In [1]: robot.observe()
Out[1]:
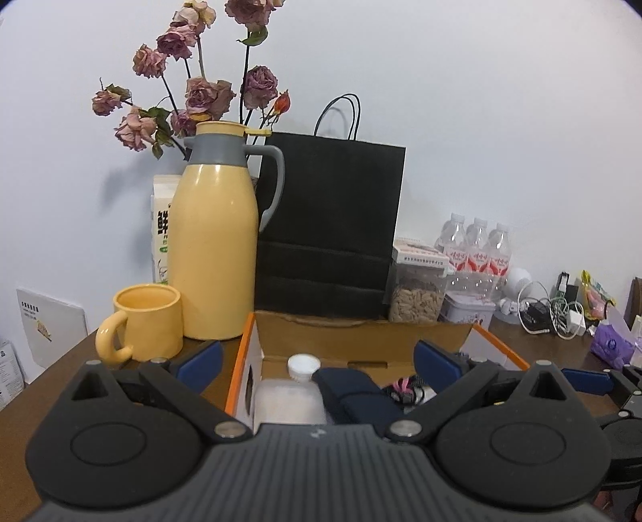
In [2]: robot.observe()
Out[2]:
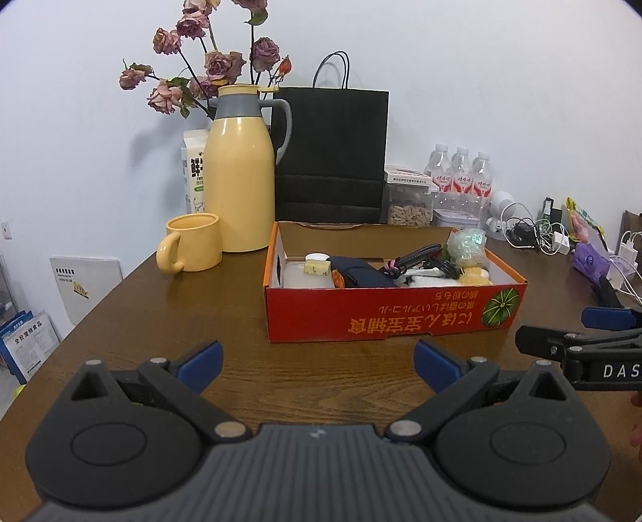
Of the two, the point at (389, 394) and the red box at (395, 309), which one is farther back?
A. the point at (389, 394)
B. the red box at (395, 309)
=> B
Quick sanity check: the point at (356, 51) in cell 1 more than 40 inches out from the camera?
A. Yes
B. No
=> B
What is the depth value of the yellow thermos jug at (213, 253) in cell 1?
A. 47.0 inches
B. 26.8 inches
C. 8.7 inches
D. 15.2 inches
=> D
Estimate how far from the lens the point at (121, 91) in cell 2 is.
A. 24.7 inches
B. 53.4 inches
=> A
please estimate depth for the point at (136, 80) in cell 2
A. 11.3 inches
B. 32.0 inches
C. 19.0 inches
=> C
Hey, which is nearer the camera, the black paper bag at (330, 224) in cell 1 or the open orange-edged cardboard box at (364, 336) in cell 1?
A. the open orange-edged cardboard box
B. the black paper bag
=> A
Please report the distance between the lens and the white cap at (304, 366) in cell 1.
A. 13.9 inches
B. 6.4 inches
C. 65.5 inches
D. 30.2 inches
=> A
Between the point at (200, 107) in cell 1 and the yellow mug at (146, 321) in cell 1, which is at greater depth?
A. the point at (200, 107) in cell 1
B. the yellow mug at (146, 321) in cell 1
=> A
